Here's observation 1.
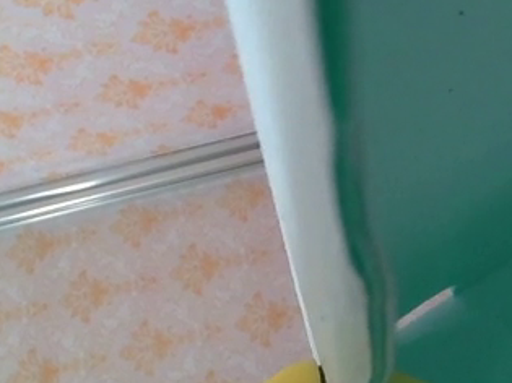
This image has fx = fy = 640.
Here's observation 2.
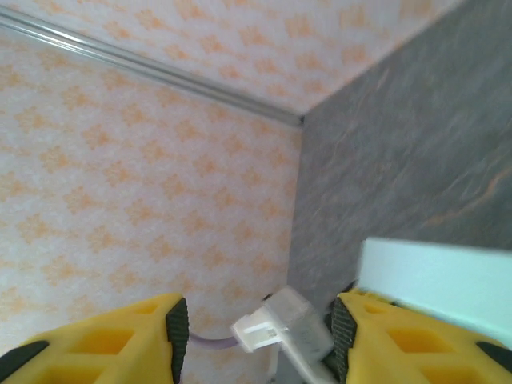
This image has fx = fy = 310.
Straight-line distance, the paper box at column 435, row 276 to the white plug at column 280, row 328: 10.2 centimetres.
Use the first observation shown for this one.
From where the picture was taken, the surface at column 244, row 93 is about 66.7 centimetres away.
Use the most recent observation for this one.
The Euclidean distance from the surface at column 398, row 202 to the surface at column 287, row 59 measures 37.4 centimetres.
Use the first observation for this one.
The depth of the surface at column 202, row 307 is 70.7 centimetres.
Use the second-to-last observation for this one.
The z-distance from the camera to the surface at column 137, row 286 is 73.1 centimetres.
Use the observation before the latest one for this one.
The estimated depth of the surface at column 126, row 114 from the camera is 67.0 centimetres.
